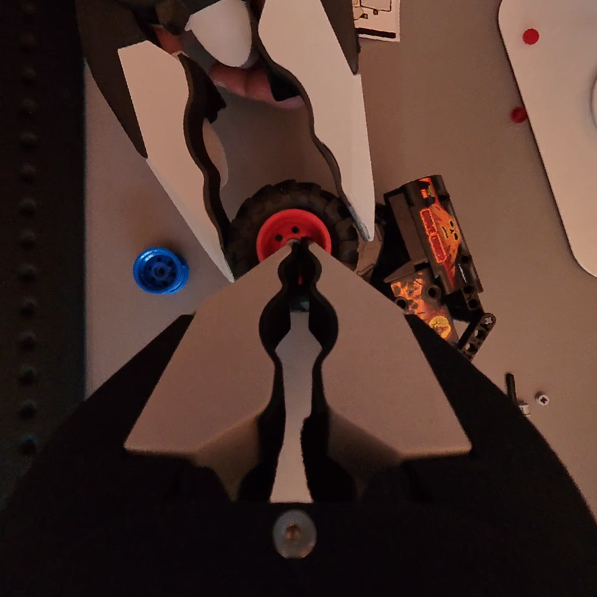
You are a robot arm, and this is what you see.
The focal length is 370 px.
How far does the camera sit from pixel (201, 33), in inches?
Maybe 6 inches.

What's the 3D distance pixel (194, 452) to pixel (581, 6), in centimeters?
They're about 38 centimeters apart.

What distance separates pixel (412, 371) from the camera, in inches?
Depth: 3 inches.

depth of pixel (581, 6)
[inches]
Its depth is about 10 inches.

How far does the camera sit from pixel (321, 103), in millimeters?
Close to 136 millimeters.

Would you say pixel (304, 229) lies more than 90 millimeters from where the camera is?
Yes.

